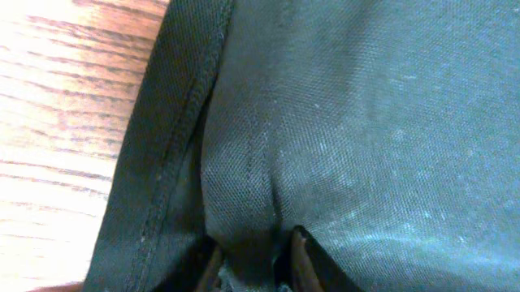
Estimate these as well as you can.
Depth-wise, along the approach, the garment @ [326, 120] lies in front of the fingers by 1.3 cm.
To line the gripper up with the garment in its own frame, it must move 4.1 cm up.
Measured sideways from the fingers, the position of the garment is 2.3 cm right.
